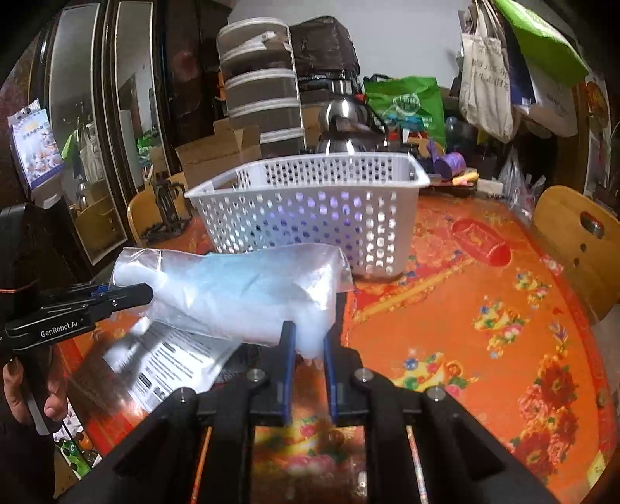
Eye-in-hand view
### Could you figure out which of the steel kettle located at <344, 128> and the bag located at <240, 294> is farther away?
The steel kettle

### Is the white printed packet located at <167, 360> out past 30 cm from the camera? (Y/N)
N

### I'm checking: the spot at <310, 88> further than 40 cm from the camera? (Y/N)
Y

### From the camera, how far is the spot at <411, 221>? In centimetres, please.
22.4 cm

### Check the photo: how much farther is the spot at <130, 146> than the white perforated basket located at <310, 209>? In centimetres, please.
73.4 cm

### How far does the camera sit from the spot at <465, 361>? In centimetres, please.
16.8 cm

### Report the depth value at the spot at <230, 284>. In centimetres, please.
14.4 cm

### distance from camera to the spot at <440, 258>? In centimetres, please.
29.9 cm

